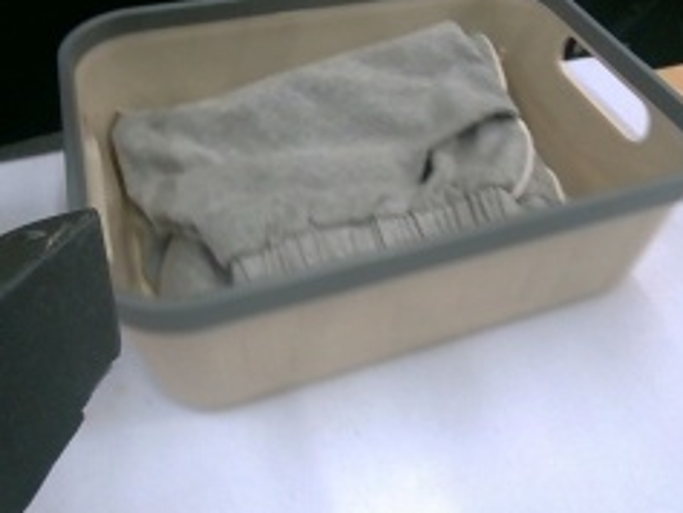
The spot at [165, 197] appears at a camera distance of 33 cm.
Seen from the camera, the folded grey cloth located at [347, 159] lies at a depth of 34 cm.
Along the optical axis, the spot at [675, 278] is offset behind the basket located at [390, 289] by 9 cm.
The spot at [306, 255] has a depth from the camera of 30 cm.
